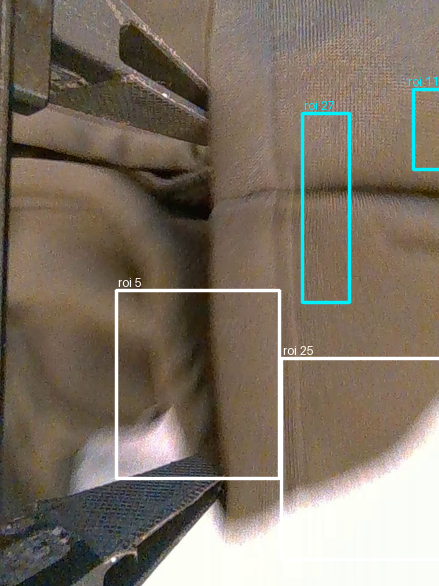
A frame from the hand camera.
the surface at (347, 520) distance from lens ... 7.9 inches.
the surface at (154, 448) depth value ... 6.9 inches.
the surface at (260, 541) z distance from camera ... 7.8 inches.
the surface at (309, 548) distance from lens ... 7.9 inches.
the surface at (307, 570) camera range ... 7.9 inches.
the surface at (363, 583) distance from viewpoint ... 7.9 inches.
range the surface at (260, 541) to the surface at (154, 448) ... 3.0 inches.
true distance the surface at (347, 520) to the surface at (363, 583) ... 1.3 inches.
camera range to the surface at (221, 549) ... 7.8 inches.
